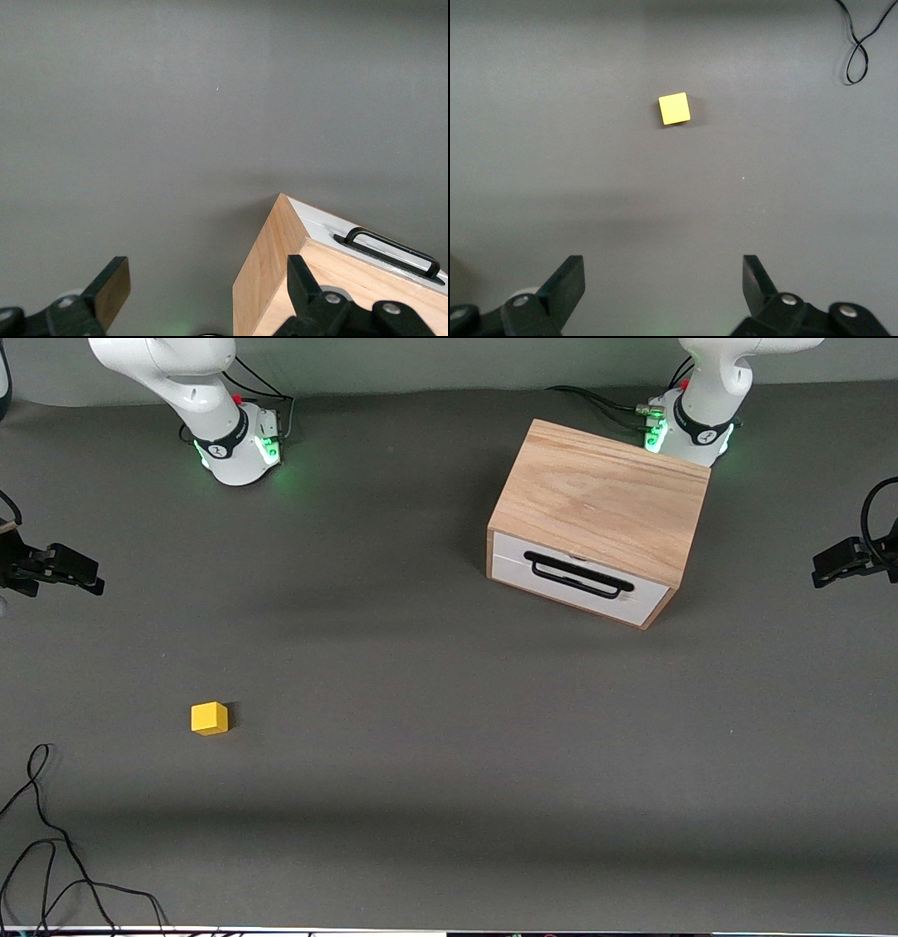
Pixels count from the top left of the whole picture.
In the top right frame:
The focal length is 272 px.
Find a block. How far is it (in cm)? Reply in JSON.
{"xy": [674, 108], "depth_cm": 49.1}
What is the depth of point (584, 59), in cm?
52.7
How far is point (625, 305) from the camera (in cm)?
64.0
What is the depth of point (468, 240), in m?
0.62
